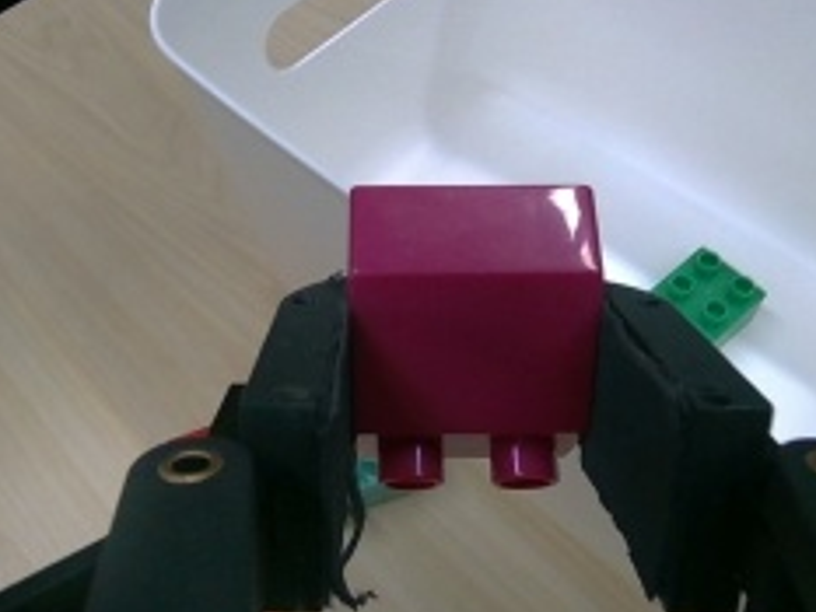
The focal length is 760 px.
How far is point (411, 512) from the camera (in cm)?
28.7
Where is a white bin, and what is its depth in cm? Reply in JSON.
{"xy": [239, 64], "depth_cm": 27.6}
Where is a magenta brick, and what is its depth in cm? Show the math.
Location: (467, 326)
Endpoints: (476, 187), (476, 431)
Span in pixels = 431 - 187 = 244 px
True span: about 3.1 cm
Distance from the camera = focal length * true span / span in pixels = 760 * 3.1 / 244 = 9.7 cm
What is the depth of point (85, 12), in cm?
48.3
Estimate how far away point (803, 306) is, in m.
0.311
